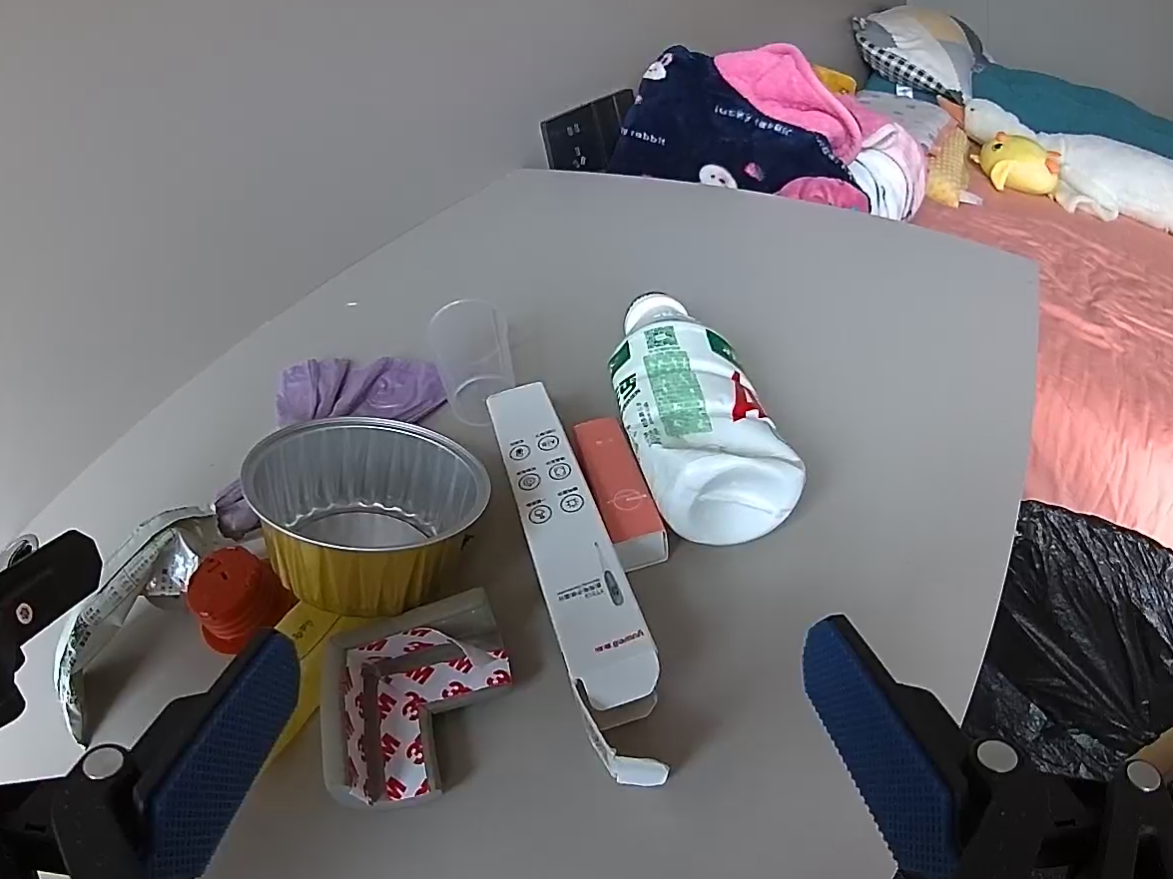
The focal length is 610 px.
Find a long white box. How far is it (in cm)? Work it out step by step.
Pixel: (569, 542)
Endpoints: (544, 600), (626, 573)
Size in the image = √((626 − 544)² + (600 − 573)²) = 86 px
True size ≈ 2.7 cm
Distance = focal length × true size / size in the image = 610 × 2.7 / 86 = 19.2 cm
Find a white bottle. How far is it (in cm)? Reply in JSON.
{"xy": [699, 423], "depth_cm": 21.5}
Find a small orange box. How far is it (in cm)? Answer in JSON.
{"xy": [629, 493], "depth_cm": 22.4}
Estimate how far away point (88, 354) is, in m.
0.331
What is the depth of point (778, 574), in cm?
20.7
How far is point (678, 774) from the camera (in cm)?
16.4
